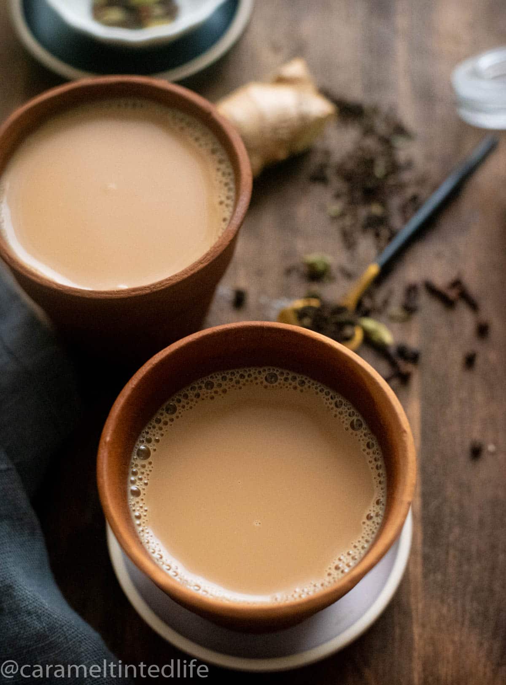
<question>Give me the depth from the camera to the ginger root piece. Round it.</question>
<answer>35cm.</answer>
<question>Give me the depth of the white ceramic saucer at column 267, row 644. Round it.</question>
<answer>28cm.</answer>
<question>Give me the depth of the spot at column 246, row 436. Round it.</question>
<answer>29cm.</answer>
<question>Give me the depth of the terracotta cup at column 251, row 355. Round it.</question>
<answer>29cm.</answer>
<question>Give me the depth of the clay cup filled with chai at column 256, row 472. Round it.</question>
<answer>28cm.</answer>
